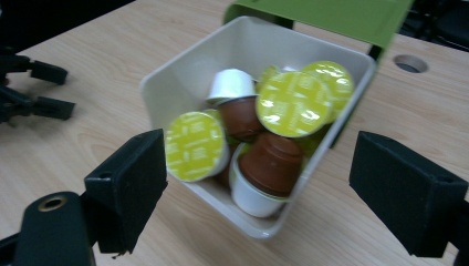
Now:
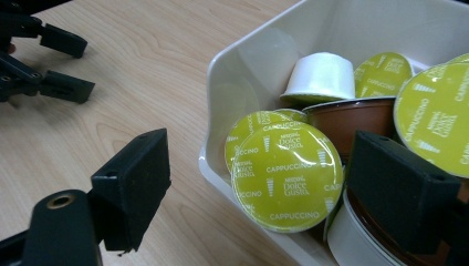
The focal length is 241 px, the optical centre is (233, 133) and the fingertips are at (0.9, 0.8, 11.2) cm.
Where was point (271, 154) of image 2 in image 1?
[187, 136]
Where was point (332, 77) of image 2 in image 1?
[236, 85]
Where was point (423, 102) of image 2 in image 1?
[271, 96]
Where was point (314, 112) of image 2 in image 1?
[220, 108]
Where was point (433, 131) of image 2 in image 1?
[275, 112]
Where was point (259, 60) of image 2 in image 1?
[187, 75]
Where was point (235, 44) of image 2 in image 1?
[165, 65]
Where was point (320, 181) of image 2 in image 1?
[211, 147]
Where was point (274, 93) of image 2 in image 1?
[202, 99]
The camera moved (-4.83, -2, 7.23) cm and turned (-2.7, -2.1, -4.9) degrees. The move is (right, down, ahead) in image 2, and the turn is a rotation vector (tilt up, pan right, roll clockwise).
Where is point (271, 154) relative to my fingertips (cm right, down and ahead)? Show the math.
Same point in image 1: (187, 136)
Lens distortion: small
Corrected for the turn = (187, 136) rotated by (2.7, 2.1, 4.9) degrees = (196, 121)
Shift in x = 196 − 271 = -75 px
Pixels from centre = 196 − 233 = -37 px
Depth = (focal length × move right − pixels from centre × move ahead) / shift = (241 × (-4.83) − (-37) × 7.23) / (-75) = (-1164.03 − (-267.51)) / (-75) = -896.52 / (-75) = 12.0 cm
Right of the camera = (x − centre x) × depth / focal length = (271 − 233) × 12.0 / 241 = 1.9 cm
Down from the camera = (y − centre y) × depth / focal length = (154 − 133) × 12.0 / 241 = 1.0 cm
Offset = (right, down, depth) − fingertips = (1.9, 1.0, 12.0) − (0.9, 0.8, 11.2) = (1.0, 0.2, 0.8) cm
Between the fingers? maybe
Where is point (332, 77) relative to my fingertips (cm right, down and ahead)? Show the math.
Same point in image 1: (236, 85)
Lens distortion: small
Corrected for the turn = (236, 85) rotated by (2.7, 2.1, 4.9) degrees = (250, 74)
Shift in x = 250 − 332 = -82 px
Pixels from centre = 250 − 233 = 17 px
Depth = (focal length × move right − pixels from centre × move ahead) / shift = (241 × (-4.83) − 17 × 7.23) / (-82) = (-1164.03 − 122.91) / (-82) = -1286.94 / (-82) = 15.7 cm
Right of the camera = (x − centre x) × depth / focal length = (332 − 233) × 15.7 / 241 = 6.4 cm
Down from the camera = (y − centre y) × depth / focal length = (77 − 133) × 15.7 / 241 = -3.6 cm
Offset = (right, down, depth) − fingertips = (6.4, -3.6, 15.7) − (0.9, 0.8, 11.2) = (5.5, -4.4, 4.5) cm
Between the fingers? no
